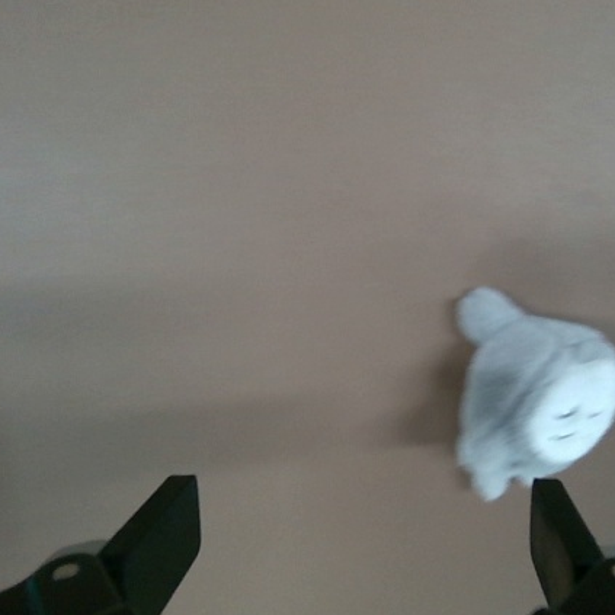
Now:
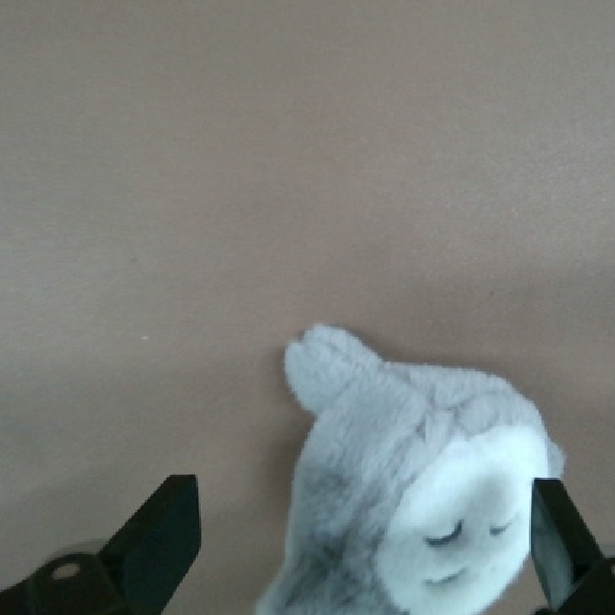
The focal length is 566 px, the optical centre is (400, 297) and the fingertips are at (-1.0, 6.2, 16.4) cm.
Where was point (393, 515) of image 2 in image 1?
[537, 400]
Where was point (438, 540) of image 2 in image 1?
[560, 416]
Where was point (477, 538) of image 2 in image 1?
[583, 418]
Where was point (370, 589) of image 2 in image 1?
[522, 437]
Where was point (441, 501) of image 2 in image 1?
[563, 396]
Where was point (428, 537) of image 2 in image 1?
[555, 414]
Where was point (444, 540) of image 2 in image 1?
[563, 416]
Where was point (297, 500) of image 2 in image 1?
[475, 390]
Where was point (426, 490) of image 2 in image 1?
[556, 390]
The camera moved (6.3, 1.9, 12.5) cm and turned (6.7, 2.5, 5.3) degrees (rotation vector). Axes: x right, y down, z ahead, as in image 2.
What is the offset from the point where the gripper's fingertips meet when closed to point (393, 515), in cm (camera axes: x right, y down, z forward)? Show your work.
Same point in image 1: (537, 400)
Lens distortion: small
With the camera's turn undone = (537, 400) rotated by (-6.7, -2.5, -5.3) degrees = (527, 456)
Disparity in x = 527 - 393 = 134 px
Pixels from centre = 527 - 400 = 127 px
Depth = (focal length · move right - pixels from centre · move ahead) / disparity = (566 · 6.3 - 127 · 12.5) / 134 = (3565.8 - 1587.5) / 134 = 1978.3 / 134 = 14.8 cm
Right of the camera = (x - centre x) · depth / focal length = (393 - 400) · 14.8 / 566 = -0.2 cm
Down from the camera = (y - centre y) · depth / focal length = (515 - 297) · 14.8 / 566 = 5.7 cm
From the fingertips = (right, down, depth) - fingertips = (-0.2, 5.7, 14.8) - (-1.0, 6.2, 16.4) = (0.8, -0.5, -1.6) cm
Between the fingers? yes
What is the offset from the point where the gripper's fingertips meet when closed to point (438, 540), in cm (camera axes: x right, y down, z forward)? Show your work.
Same point in image 1: (560, 416)
Lens distortion: small
With the camera's turn undone = (560, 416) rotated by (-6.7, -2.5, -5.3) degrees = (552, 471)
Disparity in x = 552 - 438 = 114 px
Pixels from centre = 552 - 400 = 152 px
Depth = (focal length · move right - pixels from centre · move ahead) / disparity = (566 · 6.3 - 152 · 12.5) / 114 = (3565.8 - 1900) / 114 = 1665.8 / 114 = 14.6 cm
Right of the camera = (x - centre x) · depth / focal length = (438 - 400) · 14.6 / 566 = 1.0 cm
Down from the camera = (y - centre y) · depth / focal length = (540 - 297) · 14.6 / 566 = 6.3 cm
From the fingertips = (right, down, depth) - fingertips = (1.0, 6.3, 14.6) - (-1.0, 6.2, 16.4) = (2.0, 0.1, -1.8) cm
Between the fingers? maybe
